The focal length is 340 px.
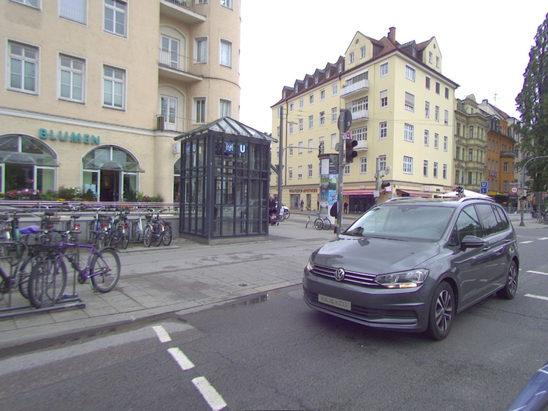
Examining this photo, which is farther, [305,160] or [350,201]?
[305,160]

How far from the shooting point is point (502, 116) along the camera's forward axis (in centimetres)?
6765

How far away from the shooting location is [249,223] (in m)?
11.6

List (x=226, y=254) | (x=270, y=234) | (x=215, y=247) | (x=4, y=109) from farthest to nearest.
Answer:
(x=4, y=109) → (x=270, y=234) → (x=215, y=247) → (x=226, y=254)

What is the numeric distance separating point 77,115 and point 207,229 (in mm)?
11536

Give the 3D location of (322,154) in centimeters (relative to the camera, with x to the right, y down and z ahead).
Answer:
(276, -275, 1913)

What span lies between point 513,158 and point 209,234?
67.8m

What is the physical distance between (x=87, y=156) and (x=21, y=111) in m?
3.38

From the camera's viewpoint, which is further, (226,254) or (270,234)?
(270,234)

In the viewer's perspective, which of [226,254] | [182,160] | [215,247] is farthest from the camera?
[182,160]

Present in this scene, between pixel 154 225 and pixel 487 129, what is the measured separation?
56.7m

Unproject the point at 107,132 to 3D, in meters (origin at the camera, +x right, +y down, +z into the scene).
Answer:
(-8.97, -3.76, 18.30)

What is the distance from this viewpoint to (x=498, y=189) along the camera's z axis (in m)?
55.1

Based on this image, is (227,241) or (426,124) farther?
(426,124)

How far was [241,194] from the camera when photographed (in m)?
13.6

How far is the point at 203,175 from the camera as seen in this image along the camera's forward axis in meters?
11.0

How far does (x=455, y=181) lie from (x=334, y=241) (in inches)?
1943

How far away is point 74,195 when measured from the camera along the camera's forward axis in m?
17.0

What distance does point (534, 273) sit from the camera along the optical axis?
773 centimetres

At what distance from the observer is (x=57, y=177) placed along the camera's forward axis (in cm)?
1689

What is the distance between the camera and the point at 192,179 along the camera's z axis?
11.7 m

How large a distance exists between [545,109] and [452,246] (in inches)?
2317

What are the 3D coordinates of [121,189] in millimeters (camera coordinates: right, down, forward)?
(-8522, -853, 19022)
